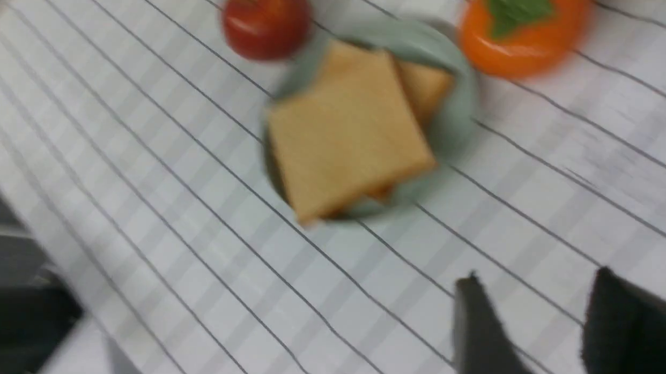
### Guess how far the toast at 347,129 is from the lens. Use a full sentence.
From where the picture was taken, the toast at 347,129 is about 15.4 inches away.

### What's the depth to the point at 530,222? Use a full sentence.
Looking through the camera, the point at 530,222 is about 13.9 inches away.

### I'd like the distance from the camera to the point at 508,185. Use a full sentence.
From the viewpoint of this photo, the point at 508,185 is 14.3 inches away.

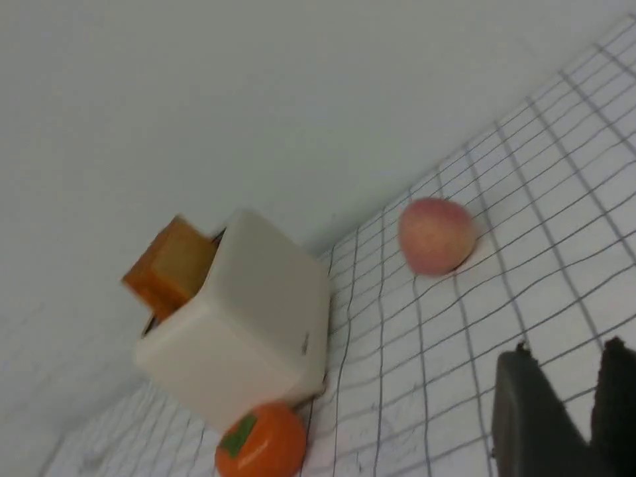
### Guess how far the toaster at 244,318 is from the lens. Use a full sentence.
From where the picture was taken, the toaster at 244,318 is about 21.4 inches away.

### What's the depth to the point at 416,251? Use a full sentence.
Looking through the camera, the point at 416,251 is about 22.3 inches away.

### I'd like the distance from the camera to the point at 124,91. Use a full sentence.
From the viewpoint of this photo, the point at 124,91 is 31.7 inches away.

